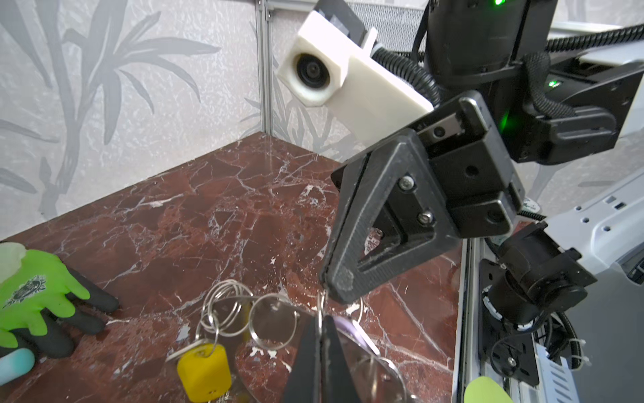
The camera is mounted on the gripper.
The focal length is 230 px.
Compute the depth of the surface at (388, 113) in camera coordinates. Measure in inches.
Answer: ~5.4 in.
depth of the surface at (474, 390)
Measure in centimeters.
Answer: ~28.9 cm.
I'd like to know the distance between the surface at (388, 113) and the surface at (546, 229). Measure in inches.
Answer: ~12.7 in.
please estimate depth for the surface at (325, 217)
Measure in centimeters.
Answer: ~51.5 cm.
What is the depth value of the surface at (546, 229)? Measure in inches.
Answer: ~11.9 in.
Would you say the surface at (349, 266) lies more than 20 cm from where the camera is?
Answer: No.
